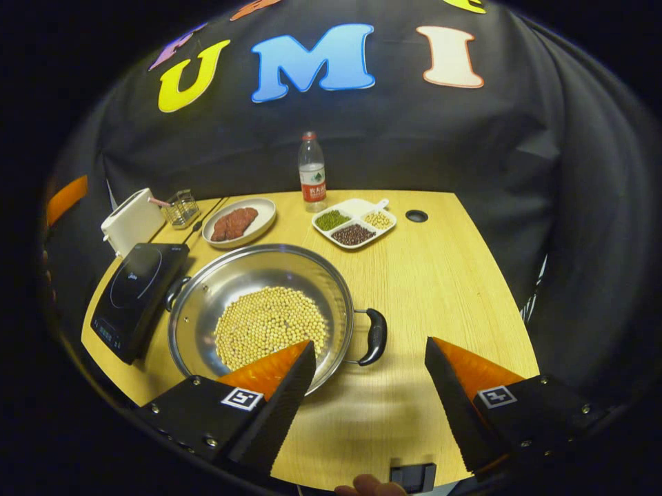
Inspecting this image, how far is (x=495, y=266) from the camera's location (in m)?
0.33

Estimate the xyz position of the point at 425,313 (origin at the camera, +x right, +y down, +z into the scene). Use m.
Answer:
(0.136, 0.111, 0.289)

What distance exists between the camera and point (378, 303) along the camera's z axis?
319mm

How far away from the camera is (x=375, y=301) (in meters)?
0.32

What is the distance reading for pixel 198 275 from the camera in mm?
319

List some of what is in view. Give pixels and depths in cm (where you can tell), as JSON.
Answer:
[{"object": "pale wooden table", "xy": [449, 276], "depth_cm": 33.6}, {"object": "flat black induction cooktop", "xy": [141, 293]}, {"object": "white divided dish", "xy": [354, 224], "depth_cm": 47.5}, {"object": "round white plate", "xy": [240, 222], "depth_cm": 52.8}]

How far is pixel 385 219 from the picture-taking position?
1.556 feet

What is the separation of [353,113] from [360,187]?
25.3cm

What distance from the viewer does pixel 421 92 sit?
399mm

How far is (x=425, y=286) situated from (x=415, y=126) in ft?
1.53

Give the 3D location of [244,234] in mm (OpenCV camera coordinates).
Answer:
(-214, -38, 515)

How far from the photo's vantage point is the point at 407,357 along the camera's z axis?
0.24 m

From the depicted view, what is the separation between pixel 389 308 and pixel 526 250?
60.0 centimetres

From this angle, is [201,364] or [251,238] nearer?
[201,364]

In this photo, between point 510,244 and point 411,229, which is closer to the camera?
point 411,229

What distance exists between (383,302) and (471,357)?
0.742 feet

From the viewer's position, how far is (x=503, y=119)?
1.180ft

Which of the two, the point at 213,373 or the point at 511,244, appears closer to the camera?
the point at 213,373
